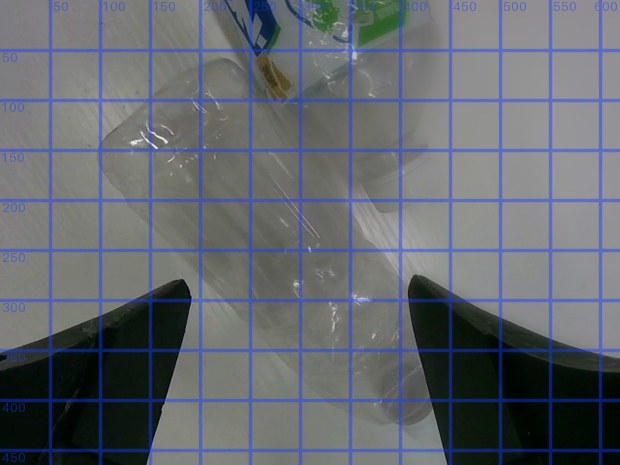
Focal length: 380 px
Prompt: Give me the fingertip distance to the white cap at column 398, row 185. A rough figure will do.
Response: 56 mm

